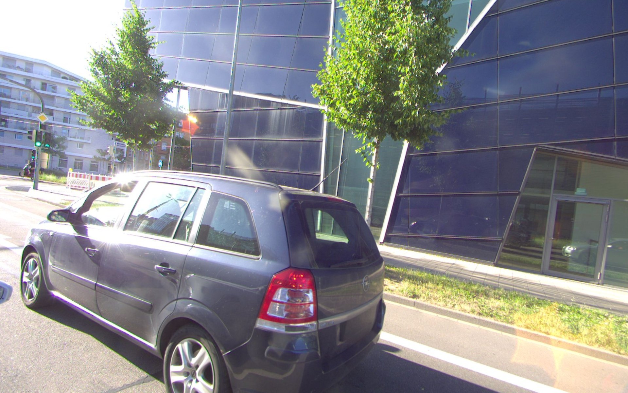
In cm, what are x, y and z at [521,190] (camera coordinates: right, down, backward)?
(609, -41, -956)

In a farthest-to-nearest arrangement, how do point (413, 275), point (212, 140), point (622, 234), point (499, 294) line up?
point (212, 140)
point (622, 234)
point (413, 275)
point (499, 294)

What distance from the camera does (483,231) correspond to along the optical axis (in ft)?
32.8

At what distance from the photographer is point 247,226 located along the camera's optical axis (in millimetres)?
2532

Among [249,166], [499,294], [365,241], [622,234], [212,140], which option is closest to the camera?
[365,241]

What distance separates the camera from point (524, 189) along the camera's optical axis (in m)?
9.82

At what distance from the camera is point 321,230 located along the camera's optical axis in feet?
6.67

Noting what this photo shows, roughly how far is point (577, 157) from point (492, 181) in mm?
2219

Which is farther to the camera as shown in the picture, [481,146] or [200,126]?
[200,126]

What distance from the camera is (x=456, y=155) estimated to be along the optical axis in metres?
10.5

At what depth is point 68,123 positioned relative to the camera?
68.0 meters

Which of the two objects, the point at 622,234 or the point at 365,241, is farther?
the point at 622,234

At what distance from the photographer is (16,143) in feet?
213

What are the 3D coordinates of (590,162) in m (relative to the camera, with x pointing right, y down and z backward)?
(7.72, -1.15, -9.05)

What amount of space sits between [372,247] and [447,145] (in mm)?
9284

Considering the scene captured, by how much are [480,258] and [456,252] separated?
2.30 feet

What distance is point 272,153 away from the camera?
1448cm

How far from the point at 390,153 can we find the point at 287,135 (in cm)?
481

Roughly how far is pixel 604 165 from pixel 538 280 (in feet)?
11.8

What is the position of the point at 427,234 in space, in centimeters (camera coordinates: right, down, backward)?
(378, 95, -1084)

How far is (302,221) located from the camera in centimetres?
198

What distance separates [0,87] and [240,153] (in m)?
78.7

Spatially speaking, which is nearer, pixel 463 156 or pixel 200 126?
pixel 463 156
